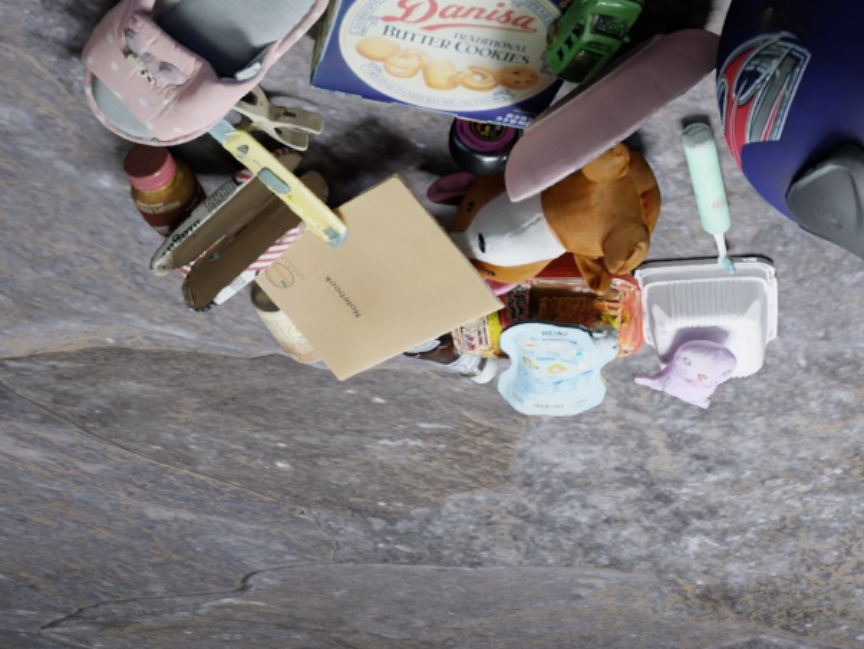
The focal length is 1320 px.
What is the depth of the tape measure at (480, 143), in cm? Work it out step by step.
Edges: (448, 133), (521, 133)
Actual span across the view: about 5.9 cm
Span in pixels = 521 - 448 = 73 px
Distance from the camera = focal length * actual span / span in pixels = 1320 * 5.9 / 73 = 106.7 cm
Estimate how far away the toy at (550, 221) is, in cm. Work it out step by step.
Edges: (453, 237), (661, 201)
Actual span across the view: about 17.7 cm
Span in pixels = sqrt((661 - 453)^2 + (237 - 201)^2) = 211 px
Distance from the camera = focal length * actual span / span in pixels = 1320 * 17.7 / 211 = 110.7 cm
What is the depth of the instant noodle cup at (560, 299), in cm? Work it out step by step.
Edges: (451, 334), (644, 331)
Actual span across the view: about 18.3 cm
Span in pixels = sqrt((644 - 451)^2 + (334 - 331)^2) = 193 px
Distance from the camera = focal length * actual span / span in pixels = 1320 * 18.3 / 193 = 125.2 cm
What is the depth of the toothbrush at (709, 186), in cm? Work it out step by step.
Edges: (693, 120), (729, 274)
Actual span across the view: about 13.8 cm
Span in pixels = sqrt((729 - 693)^2 + (274 - 120)^2) = 158 px
Distance from the camera = focal length * actual span / span in pixels = 1320 * 13.8 / 158 = 115.3 cm
